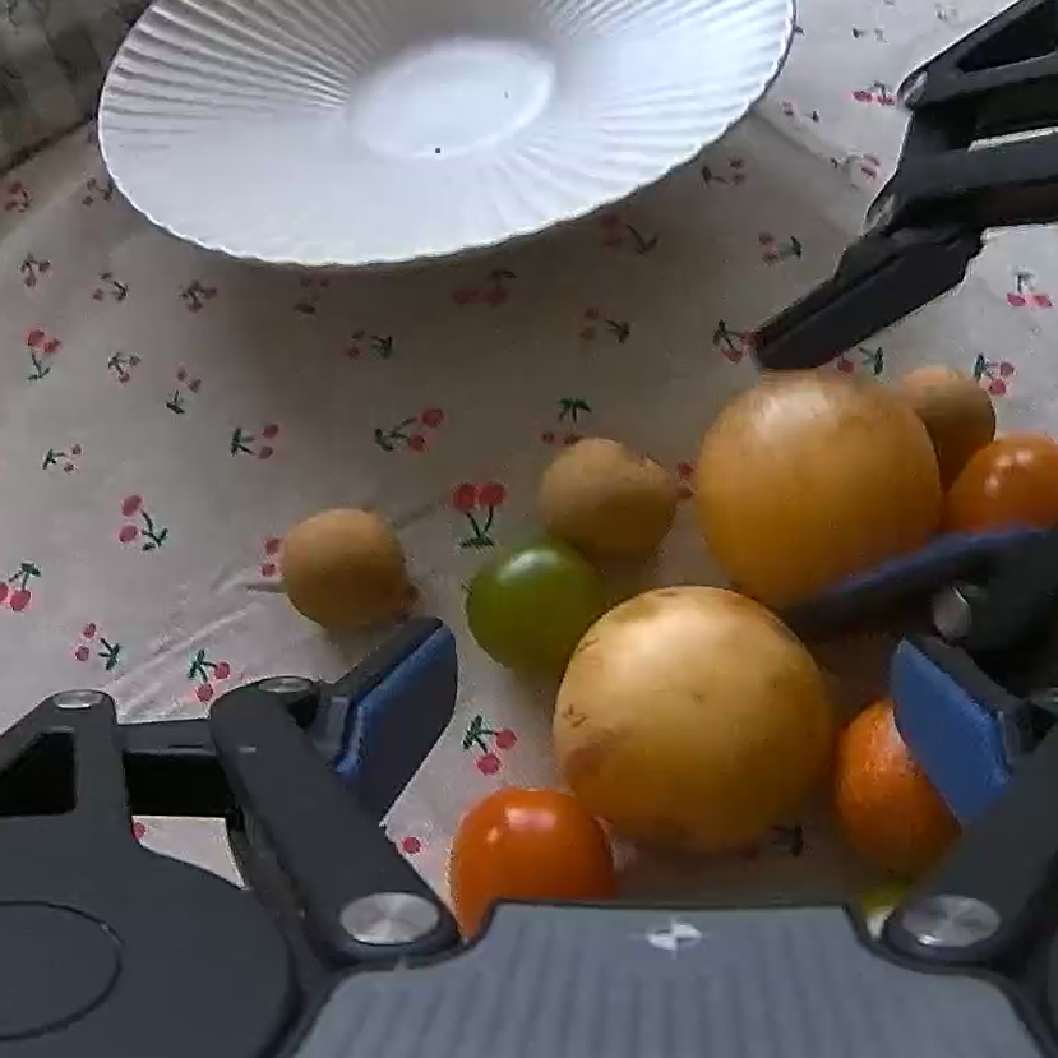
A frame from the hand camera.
Horizontally in the camera view, the space between the pale yellow fruit at (605,498) and the yellow-orange round fruit at (895,821) lies on which side of the pale yellow fruit at (605,498), left or right?
right
Suppose the camera faces due south. Is the pale yellow fruit at (605,498) on the east or west side of the yellow-orange round fruit at (895,821)?
east
